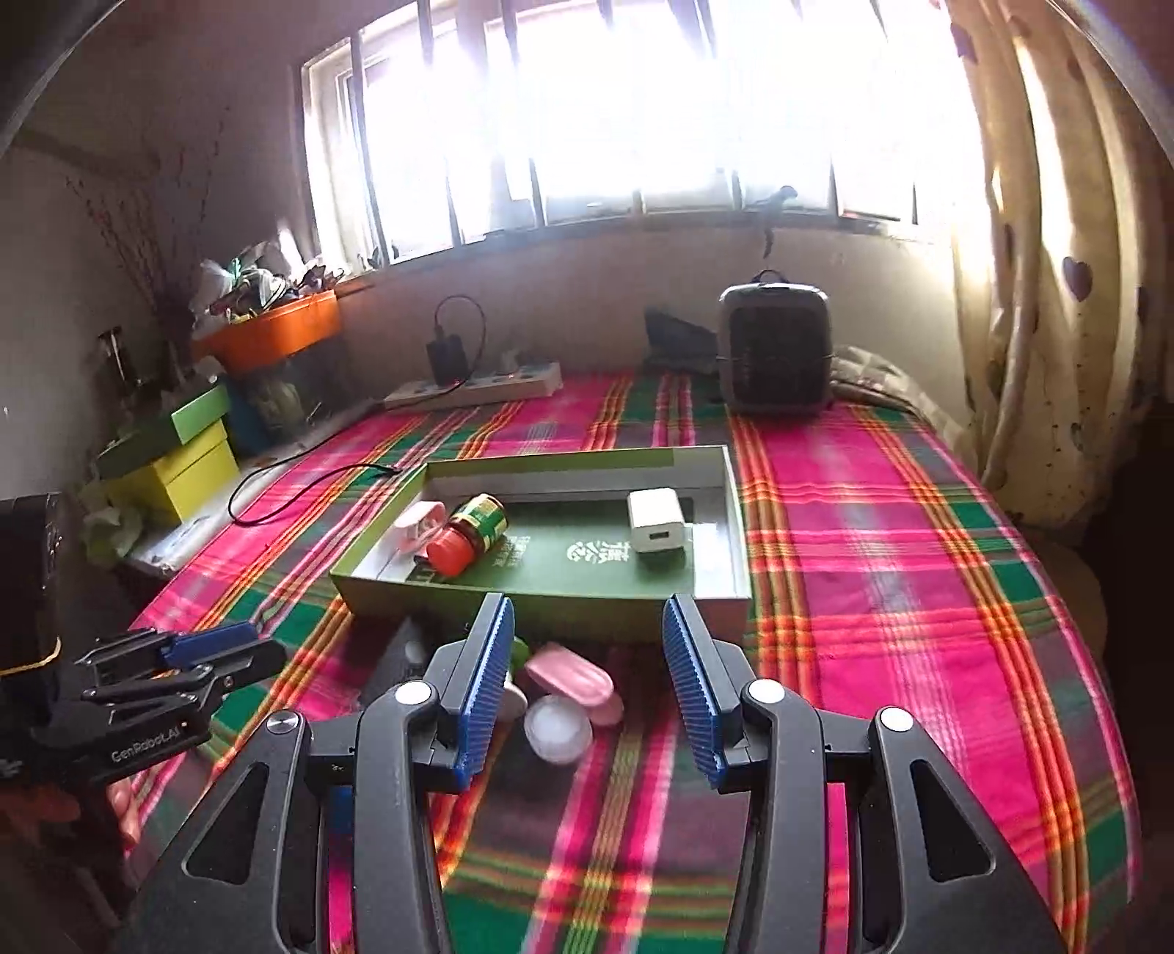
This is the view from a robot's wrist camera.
Given a 6 centimeters finger opening, is the bottle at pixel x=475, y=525 too wide? Answer yes or no.
Answer: No.
Is the white charger narrow enough for a parallel gripper with a 1.5 centimeters stroke? Answer yes or no.
Answer: No.
quick one: does the bottle move right or left to get to the white charger?
Answer: right
